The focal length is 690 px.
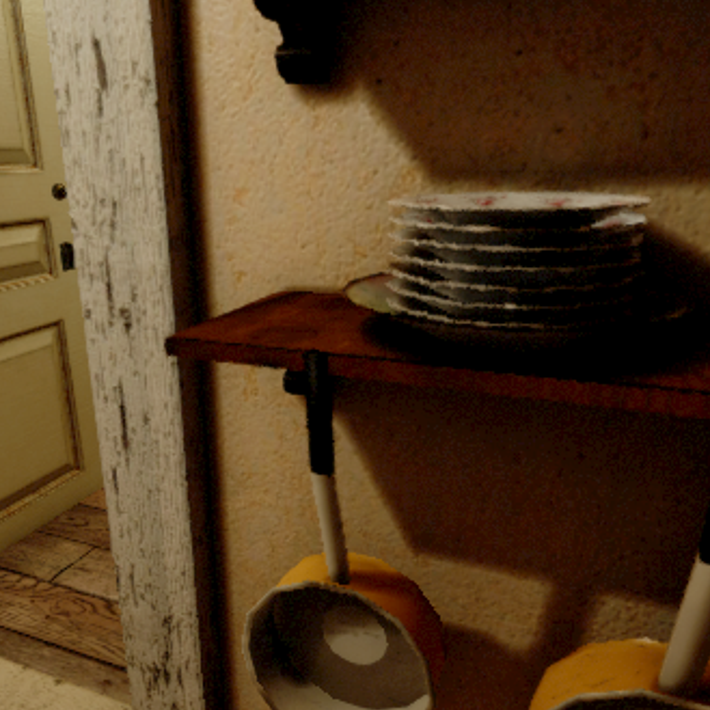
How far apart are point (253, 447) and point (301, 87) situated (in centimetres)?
50

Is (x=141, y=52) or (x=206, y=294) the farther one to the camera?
(x=206, y=294)

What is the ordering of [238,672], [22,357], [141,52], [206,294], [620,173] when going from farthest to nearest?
[22,357] > [238,672] > [206,294] > [141,52] > [620,173]

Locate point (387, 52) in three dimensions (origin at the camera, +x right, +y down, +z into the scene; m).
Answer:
(0.03, -0.34, 0.84)

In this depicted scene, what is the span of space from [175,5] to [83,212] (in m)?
0.31

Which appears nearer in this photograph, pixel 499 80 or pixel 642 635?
pixel 499 80

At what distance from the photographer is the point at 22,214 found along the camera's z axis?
7.49ft

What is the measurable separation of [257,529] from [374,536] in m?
0.20

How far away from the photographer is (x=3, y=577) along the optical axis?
218cm

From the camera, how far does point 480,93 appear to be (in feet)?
2.68

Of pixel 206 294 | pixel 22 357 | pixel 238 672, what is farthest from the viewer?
pixel 22 357

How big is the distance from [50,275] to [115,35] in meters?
1.76

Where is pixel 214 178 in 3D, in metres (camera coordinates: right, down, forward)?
(-0.19, -0.24, 0.95)

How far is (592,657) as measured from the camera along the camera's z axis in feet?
2.48

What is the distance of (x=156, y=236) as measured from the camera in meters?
0.93

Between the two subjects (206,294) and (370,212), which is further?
(206,294)

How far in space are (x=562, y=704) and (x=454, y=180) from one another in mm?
589

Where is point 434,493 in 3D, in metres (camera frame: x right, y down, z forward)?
(0.11, 0.19, 0.96)

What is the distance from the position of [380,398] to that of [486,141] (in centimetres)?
34

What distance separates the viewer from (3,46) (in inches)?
85.4

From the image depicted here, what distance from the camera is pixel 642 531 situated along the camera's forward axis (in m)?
0.88

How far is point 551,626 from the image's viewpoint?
948 mm

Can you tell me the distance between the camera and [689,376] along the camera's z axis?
591 mm
